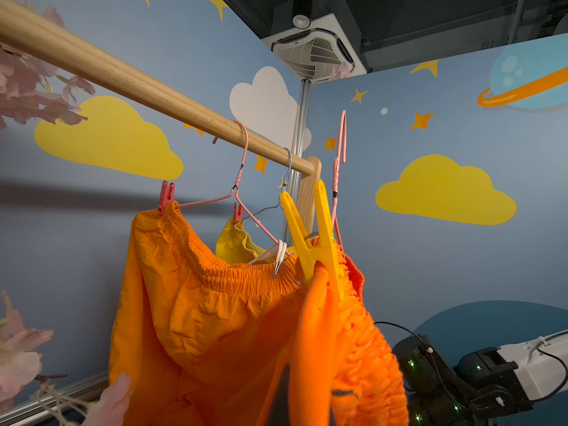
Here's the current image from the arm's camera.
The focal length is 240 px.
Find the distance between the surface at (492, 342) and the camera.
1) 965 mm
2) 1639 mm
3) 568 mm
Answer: 3
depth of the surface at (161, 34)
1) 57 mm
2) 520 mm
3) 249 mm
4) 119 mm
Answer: 2
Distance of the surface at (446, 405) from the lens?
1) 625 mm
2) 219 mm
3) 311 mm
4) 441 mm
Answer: 3
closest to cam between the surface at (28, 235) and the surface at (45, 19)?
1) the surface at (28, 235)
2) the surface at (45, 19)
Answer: 2
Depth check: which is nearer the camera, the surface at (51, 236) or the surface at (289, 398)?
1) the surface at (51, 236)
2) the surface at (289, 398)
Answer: 2
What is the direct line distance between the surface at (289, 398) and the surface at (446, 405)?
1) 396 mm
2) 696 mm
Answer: 1
